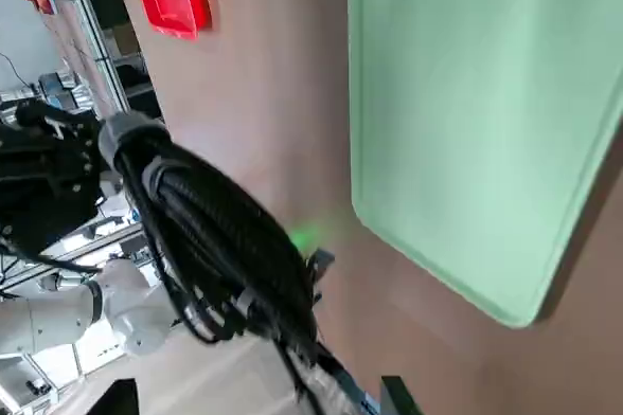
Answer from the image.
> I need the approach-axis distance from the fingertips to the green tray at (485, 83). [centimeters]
Roughly 19.7 centimeters ahead of the tips.
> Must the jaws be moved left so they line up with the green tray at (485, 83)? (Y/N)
N.
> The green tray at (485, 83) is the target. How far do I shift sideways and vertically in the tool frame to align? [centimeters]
You'd move 17.1 centimeters right and 15.8 centimeters up.
